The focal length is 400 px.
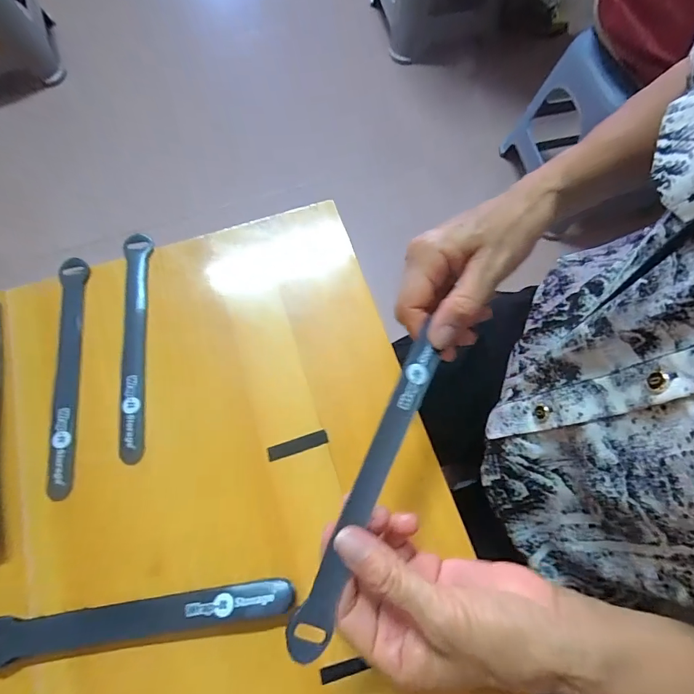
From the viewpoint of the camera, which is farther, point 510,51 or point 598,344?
point 510,51

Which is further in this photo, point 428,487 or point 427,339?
point 428,487

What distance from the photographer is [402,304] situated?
0.260m

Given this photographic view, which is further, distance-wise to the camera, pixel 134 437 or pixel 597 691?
pixel 134 437

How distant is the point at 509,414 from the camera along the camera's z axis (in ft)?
0.986

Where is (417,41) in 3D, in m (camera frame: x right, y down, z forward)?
(0.187, -0.809, 1.071)

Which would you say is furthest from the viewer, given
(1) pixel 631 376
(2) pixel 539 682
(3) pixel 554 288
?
(3) pixel 554 288

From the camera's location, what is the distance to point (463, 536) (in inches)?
10.83

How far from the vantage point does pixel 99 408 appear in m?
0.318

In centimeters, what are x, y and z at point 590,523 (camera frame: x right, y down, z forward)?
(16.6, 12.1, 27.6)

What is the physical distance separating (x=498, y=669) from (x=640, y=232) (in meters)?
0.376

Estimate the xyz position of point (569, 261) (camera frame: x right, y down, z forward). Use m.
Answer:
(0.210, -0.081, 0.382)

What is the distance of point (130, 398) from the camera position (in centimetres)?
32.0

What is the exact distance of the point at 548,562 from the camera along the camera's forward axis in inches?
12.65

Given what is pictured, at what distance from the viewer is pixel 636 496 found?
223 millimetres

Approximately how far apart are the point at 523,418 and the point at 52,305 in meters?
0.393

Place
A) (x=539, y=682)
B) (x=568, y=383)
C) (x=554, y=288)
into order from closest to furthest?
(x=539, y=682), (x=568, y=383), (x=554, y=288)

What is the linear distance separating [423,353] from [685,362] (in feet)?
0.432

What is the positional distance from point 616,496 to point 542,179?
203mm

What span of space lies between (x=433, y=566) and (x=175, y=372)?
24.1 cm

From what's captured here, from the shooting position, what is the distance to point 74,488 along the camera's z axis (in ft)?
0.994

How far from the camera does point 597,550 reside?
10.75 inches

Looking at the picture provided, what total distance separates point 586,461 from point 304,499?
202 millimetres
